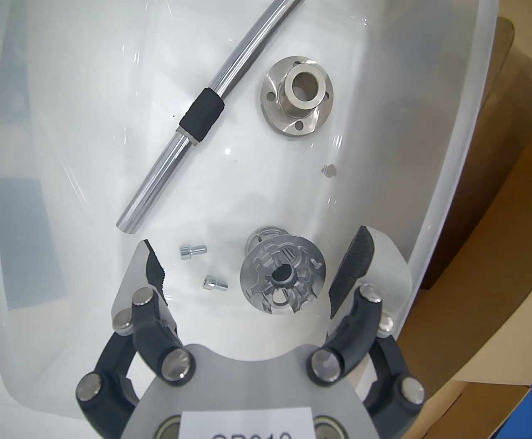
1. How far are the flanged steel hub at pixel x=286, y=104 and the ribbed cast-metal hub at pixel x=266, y=270 from each other?
0.118 metres
2. How wide do my fingers need to spread to hold the ribbed cast-metal hub at pixel x=266, y=270?
0.048 metres
3. Give the depth of the flanged steel hub at pixel x=286, y=104 relative to the camera.
0.146 metres
